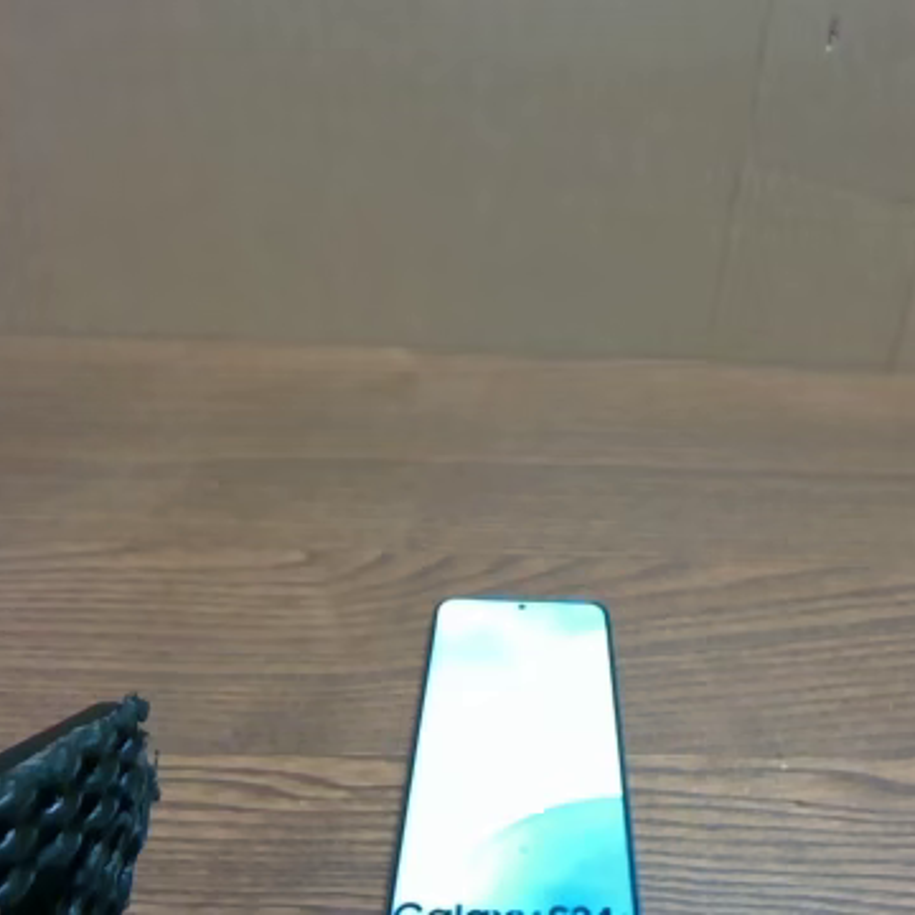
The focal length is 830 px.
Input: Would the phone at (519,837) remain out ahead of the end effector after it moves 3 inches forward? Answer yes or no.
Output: Yes.
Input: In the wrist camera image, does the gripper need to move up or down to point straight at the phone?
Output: Down.
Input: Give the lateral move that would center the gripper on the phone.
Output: 0.3 inches left.
